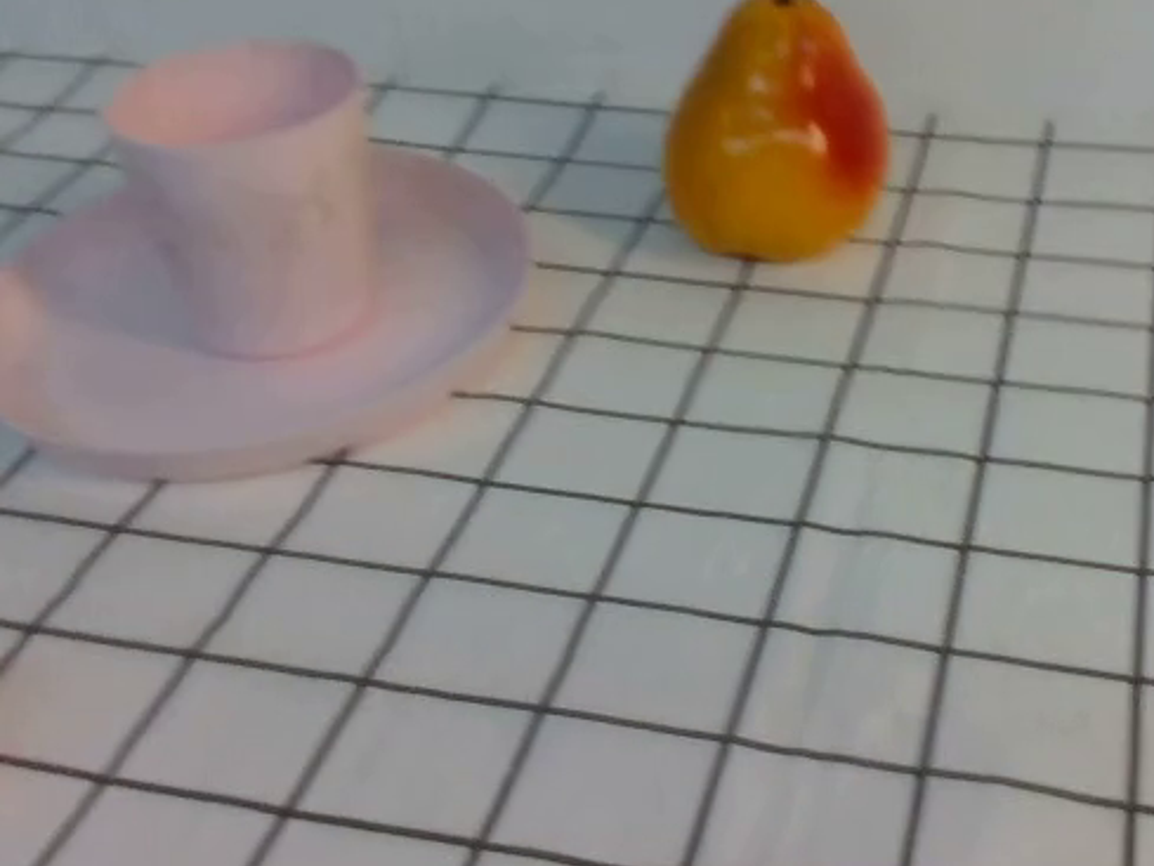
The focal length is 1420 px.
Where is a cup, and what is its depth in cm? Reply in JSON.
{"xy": [244, 171], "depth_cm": 41.2}
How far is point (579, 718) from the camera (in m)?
0.354
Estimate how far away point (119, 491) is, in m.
0.422
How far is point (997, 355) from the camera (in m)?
0.467
